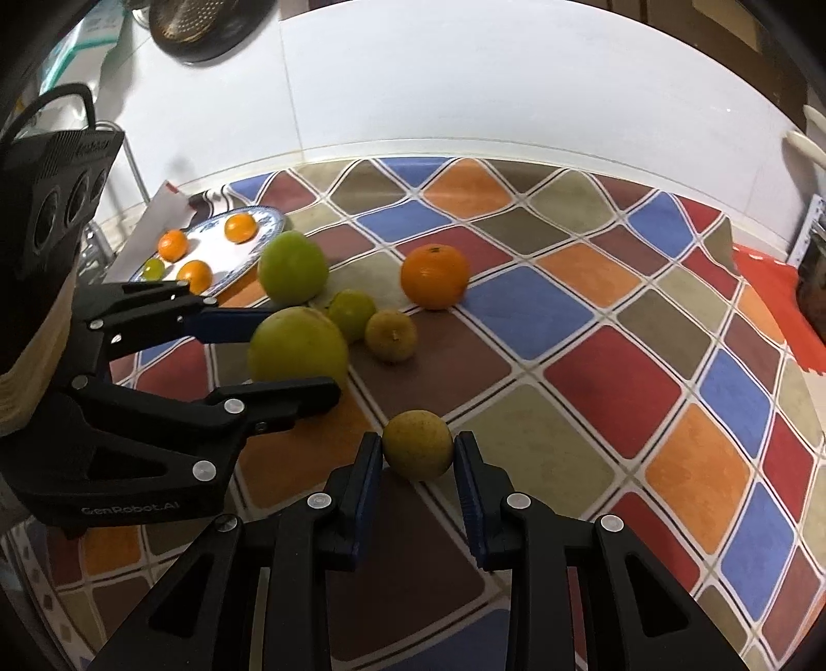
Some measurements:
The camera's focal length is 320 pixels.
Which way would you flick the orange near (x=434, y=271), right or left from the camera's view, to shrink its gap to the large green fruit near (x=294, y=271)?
left
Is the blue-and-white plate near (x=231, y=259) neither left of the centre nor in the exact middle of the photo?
no
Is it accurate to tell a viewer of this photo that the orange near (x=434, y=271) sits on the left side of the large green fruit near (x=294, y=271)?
no
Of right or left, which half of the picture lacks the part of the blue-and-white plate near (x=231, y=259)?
right
